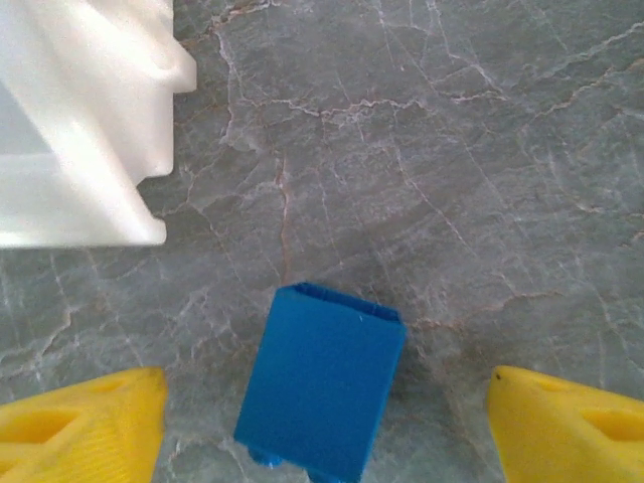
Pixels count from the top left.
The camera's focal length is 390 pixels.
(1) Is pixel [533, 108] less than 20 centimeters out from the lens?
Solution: yes
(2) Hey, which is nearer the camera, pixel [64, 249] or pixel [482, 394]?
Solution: pixel [482, 394]
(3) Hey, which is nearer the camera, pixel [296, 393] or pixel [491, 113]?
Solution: pixel [296, 393]
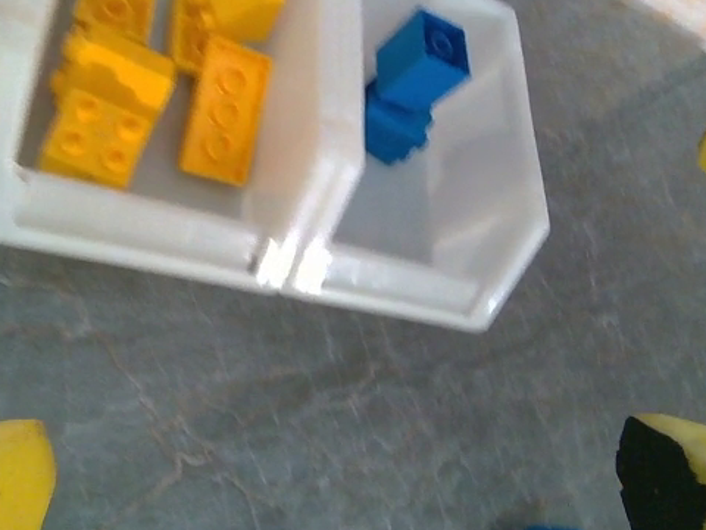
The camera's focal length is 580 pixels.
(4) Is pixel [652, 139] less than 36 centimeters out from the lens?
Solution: no
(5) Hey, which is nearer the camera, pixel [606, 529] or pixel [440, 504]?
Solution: pixel [440, 504]
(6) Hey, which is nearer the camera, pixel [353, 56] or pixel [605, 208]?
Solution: pixel [353, 56]
